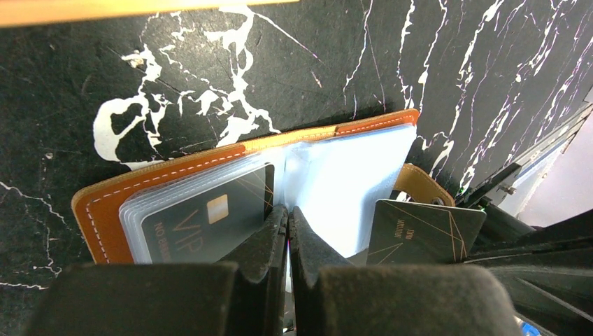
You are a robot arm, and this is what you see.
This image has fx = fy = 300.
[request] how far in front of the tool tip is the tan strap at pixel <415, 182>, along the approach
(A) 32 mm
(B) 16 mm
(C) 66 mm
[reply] A
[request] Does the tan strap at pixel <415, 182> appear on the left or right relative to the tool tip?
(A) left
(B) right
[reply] B
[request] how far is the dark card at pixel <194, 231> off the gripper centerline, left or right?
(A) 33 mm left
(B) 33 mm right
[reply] A
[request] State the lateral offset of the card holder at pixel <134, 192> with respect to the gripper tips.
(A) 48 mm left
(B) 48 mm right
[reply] A
